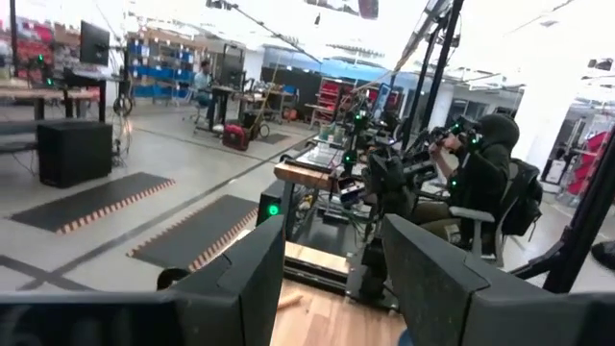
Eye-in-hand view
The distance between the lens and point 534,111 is 4.44 metres.
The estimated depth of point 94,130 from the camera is 3.17 metres.
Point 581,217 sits 0.61 metres from the camera.
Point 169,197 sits 3.26 metres from the camera.
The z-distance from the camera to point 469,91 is 5.10 metres.
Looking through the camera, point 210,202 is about 3.34 metres away.
